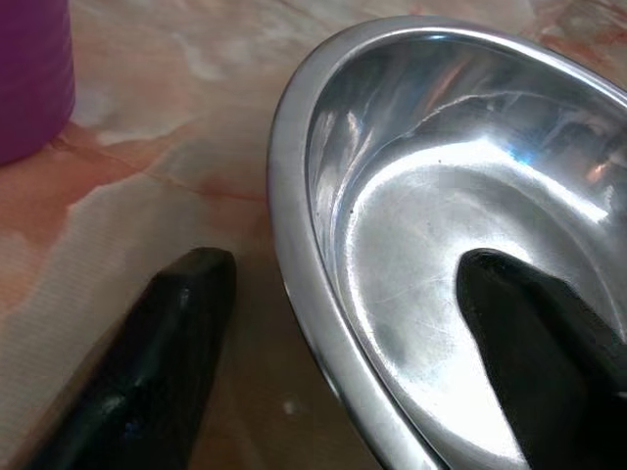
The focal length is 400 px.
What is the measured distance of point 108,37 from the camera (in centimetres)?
15.9

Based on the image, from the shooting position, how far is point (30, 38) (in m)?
0.090

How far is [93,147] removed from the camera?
13.0 centimetres

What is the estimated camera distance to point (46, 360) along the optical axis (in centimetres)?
9.3

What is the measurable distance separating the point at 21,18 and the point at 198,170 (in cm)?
6.2

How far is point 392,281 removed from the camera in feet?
0.425

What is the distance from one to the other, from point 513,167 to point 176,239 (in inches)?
5.56

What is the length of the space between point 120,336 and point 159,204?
0.235 feet

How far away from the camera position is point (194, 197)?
13.0 cm

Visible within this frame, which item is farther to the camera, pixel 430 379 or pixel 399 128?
pixel 399 128

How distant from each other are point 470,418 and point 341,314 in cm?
6.8

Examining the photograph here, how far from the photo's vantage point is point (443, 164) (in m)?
0.164

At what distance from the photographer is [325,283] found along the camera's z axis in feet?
0.242

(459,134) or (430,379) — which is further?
(459,134)

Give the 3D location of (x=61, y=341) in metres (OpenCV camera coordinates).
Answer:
(-0.062, 0.025, 0.097)

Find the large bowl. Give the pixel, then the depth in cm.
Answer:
(441, 225), 14.9 cm

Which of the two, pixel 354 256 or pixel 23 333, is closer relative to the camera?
pixel 23 333

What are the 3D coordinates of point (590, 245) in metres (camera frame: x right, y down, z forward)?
(0.117, 0.003, 0.170)
